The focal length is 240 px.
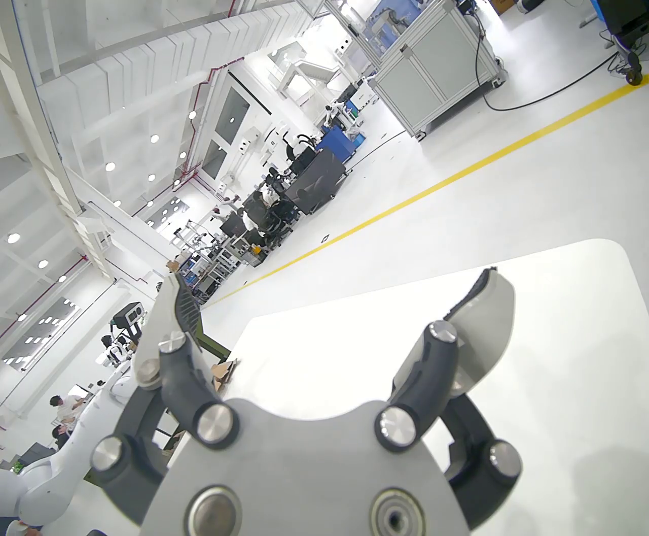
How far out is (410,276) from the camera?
1.415 metres

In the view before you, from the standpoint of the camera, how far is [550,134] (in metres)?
1.264

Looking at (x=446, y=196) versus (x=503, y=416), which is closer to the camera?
(x=503, y=416)

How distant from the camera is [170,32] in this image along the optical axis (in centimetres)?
420.8

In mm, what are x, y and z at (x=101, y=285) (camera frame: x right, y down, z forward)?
(-4660, 653, 4835)

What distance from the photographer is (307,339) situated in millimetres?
571

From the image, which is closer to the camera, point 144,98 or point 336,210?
point 336,210

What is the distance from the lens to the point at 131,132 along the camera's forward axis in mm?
4555

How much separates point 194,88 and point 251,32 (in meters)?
1.776

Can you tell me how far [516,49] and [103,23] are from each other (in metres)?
5.908

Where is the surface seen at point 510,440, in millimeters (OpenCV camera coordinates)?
(167, 165, 196)

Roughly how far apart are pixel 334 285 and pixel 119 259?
203.94 inches

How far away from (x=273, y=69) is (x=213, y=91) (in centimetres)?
163.1

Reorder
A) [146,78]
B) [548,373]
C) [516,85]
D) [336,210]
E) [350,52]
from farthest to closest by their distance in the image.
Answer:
[350,52] → [146,78] → [336,210] → [516,85] → [548,373]

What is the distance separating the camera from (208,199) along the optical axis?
621.6cm

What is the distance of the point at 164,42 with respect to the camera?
12.889 ft

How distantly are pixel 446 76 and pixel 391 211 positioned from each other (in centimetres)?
156.3

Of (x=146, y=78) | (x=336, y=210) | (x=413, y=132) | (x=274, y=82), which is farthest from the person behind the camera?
(x=274, y=82)

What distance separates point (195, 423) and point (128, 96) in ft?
18.998

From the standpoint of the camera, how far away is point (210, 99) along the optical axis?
590.5cm

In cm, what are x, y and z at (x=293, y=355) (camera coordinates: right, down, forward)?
(-6.8, 23.9, 57.1)

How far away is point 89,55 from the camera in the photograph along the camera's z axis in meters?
3.409
